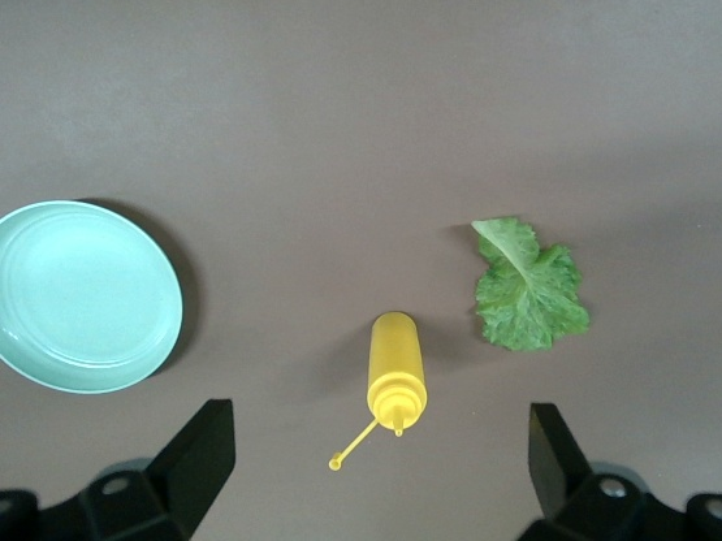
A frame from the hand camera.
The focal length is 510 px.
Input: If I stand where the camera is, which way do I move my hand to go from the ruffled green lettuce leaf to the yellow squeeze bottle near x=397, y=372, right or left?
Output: Left.
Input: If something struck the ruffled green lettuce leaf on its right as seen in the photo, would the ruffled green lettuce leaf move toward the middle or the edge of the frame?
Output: The middle.
